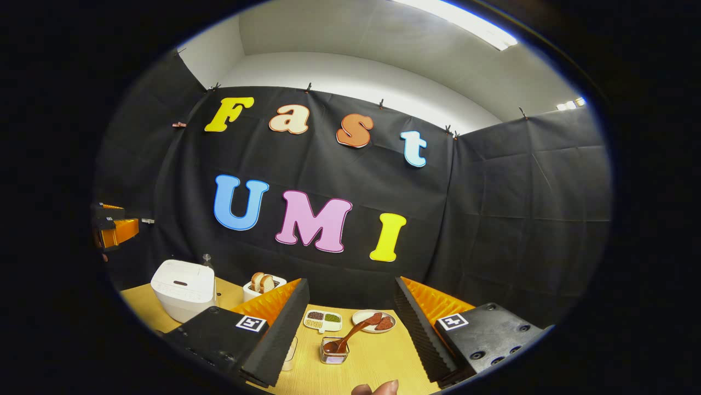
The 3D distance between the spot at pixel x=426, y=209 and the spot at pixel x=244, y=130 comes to 1.184 meters.
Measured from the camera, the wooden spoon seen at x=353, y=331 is 0.369 meters away.
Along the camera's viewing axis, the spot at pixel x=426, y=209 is 0.973 meters out.
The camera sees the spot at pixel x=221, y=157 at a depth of 0.737 meters.
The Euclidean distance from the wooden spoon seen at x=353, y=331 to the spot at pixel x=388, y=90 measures 1.781 meters.
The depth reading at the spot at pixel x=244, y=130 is 0.786 meters.
